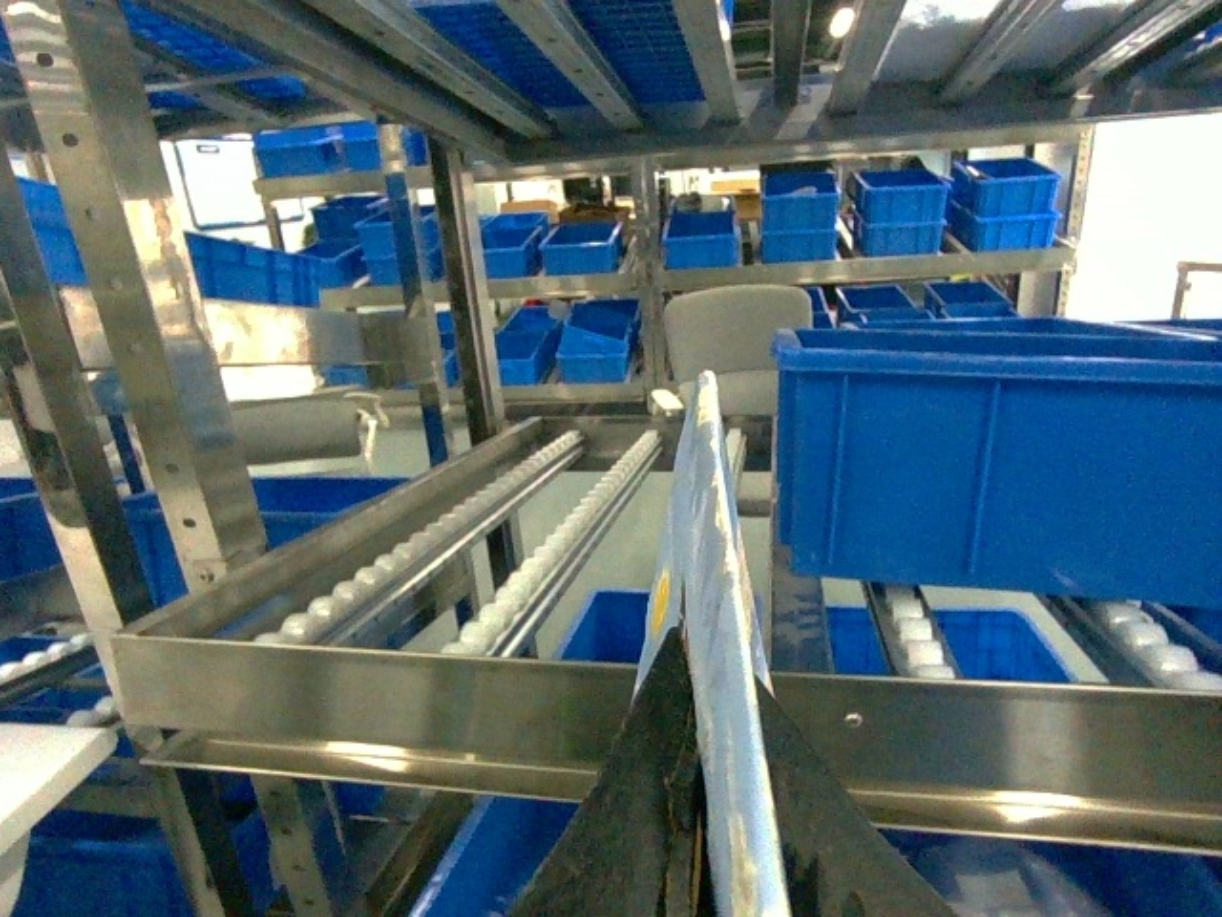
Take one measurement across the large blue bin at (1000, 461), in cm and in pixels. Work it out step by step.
Actual span ~ 17.3 cm
Endpoints: (993, 588), (1007, 355)
Apparent span = sqrt((1007 - 993)**2 + (588 - 355)**2) = 233 px
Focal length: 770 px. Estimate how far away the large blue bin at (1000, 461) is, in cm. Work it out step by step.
Distance = focal length * actual span / apparent span = 770 * 17.3 / 233 = 57.2 cm
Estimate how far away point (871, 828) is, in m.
0.07
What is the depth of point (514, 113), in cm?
103.4
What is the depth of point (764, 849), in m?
0.07
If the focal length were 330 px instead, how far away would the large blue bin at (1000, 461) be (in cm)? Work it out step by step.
Distance = focal length * actual span / apparent span = 330 * 17.3 / 233 = 24.5 cm
